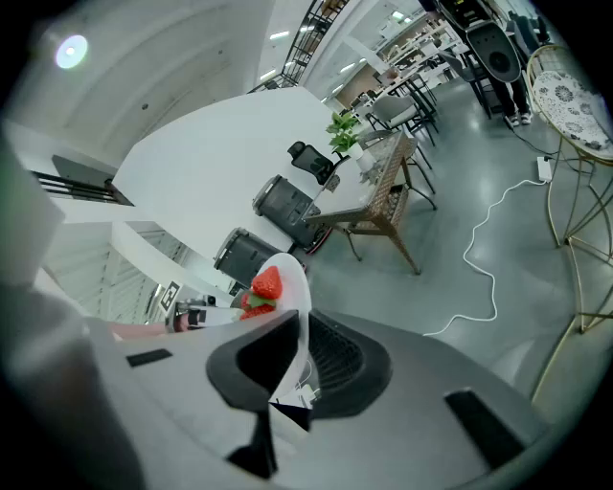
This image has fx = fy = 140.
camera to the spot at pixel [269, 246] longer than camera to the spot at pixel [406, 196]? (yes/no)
yes
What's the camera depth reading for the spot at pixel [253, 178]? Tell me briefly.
2.12m.
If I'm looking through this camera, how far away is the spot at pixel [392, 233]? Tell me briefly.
0.71m or so.
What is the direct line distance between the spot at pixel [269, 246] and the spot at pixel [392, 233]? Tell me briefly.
About 1.46m.
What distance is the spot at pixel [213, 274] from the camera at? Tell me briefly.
About 3.00m.
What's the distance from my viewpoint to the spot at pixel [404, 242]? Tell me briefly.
Approximately 0.98m.
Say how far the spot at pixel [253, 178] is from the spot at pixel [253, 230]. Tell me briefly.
About 0.83m, straight-line.
